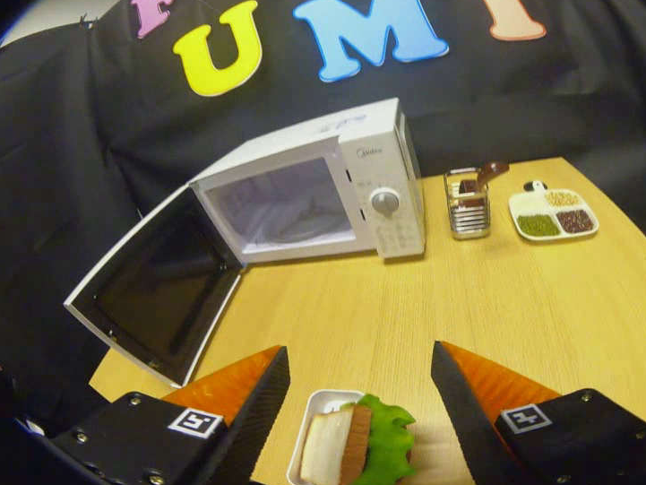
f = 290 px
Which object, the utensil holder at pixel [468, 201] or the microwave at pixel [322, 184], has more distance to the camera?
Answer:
The microwave
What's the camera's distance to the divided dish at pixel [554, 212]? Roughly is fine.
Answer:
391mm
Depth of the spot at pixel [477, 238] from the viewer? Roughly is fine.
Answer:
442mm
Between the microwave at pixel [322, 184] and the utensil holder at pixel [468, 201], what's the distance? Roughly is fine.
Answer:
258mm
